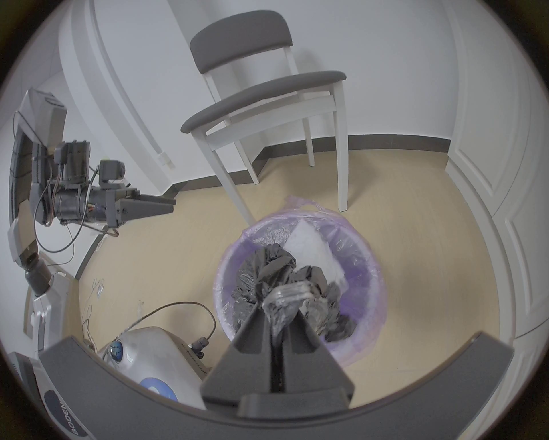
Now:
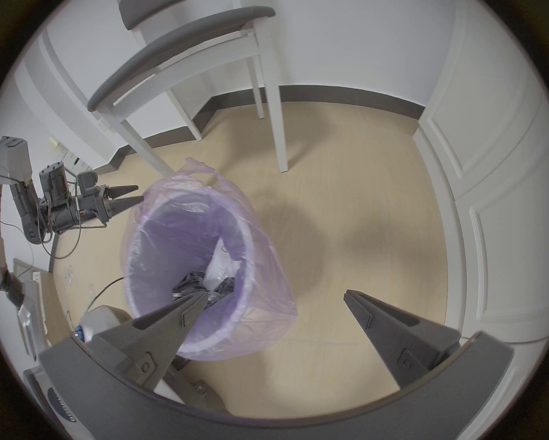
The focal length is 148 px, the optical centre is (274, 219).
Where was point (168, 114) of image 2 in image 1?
[230, 158]
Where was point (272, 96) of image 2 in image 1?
[340, 144]
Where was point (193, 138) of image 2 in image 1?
[251, 182]
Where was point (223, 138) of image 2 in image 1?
[279, 183]
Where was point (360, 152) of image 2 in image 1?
[405, 190]
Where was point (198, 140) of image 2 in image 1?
[255, 183]
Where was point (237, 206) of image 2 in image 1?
[346, 227]
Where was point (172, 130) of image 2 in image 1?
[233, 172]
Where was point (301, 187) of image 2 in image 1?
[360, 224]
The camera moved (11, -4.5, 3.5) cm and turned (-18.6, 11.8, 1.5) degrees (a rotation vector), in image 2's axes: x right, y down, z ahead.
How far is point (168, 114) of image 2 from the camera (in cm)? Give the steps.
In image 1: (230, 158)
Lens distortion: too large to triangulate
Estimated depth ≈ 50.6 cm
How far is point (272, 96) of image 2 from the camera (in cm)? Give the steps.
In image 1: (340, 144)
Lens distortion: too large to triangulate
Estimated depth ≈ 25.5 cm
